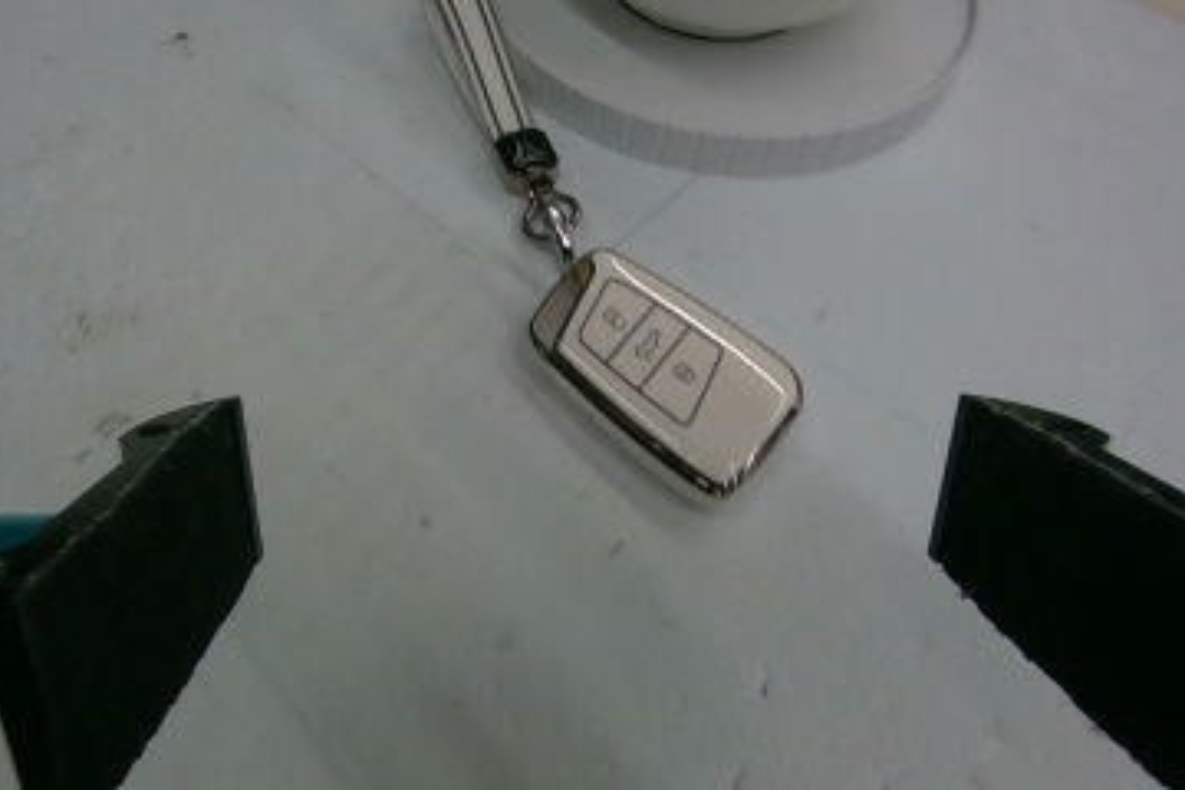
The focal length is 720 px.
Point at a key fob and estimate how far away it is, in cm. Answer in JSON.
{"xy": [666, 370], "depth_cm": 16.6}
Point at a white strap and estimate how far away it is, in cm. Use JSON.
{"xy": [478, 74], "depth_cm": 21.5}
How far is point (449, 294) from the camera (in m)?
0.19
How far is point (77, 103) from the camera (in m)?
0.23
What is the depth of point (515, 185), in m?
0.21
